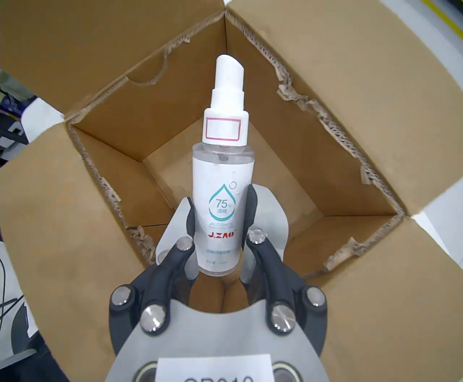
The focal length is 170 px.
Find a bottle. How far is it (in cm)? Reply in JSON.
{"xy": [224, 158], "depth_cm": 10.0}
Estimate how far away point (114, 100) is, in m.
0.213
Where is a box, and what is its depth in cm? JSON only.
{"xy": [356, 134], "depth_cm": 17.4}
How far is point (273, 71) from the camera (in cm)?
19.2
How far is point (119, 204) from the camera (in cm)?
19.2
